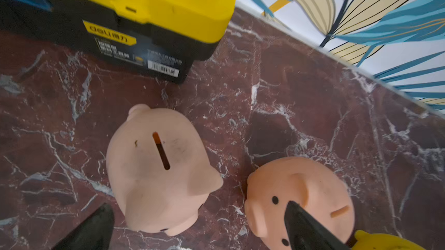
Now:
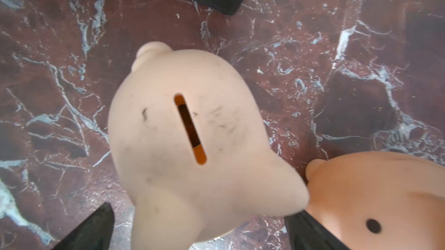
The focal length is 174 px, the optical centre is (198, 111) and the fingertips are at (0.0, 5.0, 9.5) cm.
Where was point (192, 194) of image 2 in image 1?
[162, 186]
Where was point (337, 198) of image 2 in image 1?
[258, 190]
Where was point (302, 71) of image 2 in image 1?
[232, 113]
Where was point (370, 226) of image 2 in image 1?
[273, 200]
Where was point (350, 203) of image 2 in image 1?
[264, 191]
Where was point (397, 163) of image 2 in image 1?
[287, 160]
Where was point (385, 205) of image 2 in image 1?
[279, 185]
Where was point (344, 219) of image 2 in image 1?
[263, 202]
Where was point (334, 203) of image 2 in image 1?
[257, 195]
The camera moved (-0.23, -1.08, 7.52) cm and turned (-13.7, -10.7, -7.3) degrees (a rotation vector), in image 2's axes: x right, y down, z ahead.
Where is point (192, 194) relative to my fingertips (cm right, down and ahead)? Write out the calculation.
Same point in image 1: (162, 186)
Lens distortion: small
Without the rotation = (162, 186) rotated by (13.7, 10.7, 7.3) degrees = (190, 137)
Disparity in y = 137 - 194 = -57 px
Pixels from centre = 137 - 111 = 26 px
Depth = (focal length · move down - pixels from centre · move ahead) / disparity = (174 · (-1.08) - 26 · 7.52) / (-57) = (-187.92 - 195.52) / (-57) = -383.44 / (-57) = 6.7 cm
Right of the camera ≈ -0.2 cm
Down from the camera ≈ 3.0 cm
Offset = (right, down, depth) - fingertips = (-0.2, 3.0, 6.7) - (0.0, 5.0, 9.5) = (-0.2, -2.0, -2.8) cm
Between the fingers? no
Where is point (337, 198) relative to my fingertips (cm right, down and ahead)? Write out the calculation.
Same point in image 1: (258, 190)
Lens distortion: small
Without the rotation = (258, 190) rotated by (13.7, 10.7, 7.3) degrees = (282, 157)
Disparity in x = 282 - 337 = -55 px
Pixels from centre = 282 - 198 = 84 px
Depth = (focal length · move right - pixels from centre · move ahead) / disparity = (174 · (-0.23) - 84 · 7.52) / (-55) = (-40.02 - 631.68) / (-55) = -671.7 / (-55) = 12.2 cm
Right of the camera ≈ 9.8 cm
Down from the camera ≈ 5.7 cm
Offset = (right, down, depth) - fingertips = (9.8, 5.7, 12.2) - (0.0, 5.0, 9.5) = (9.8, 0.7, 2.7) cm
Between the fingers? no
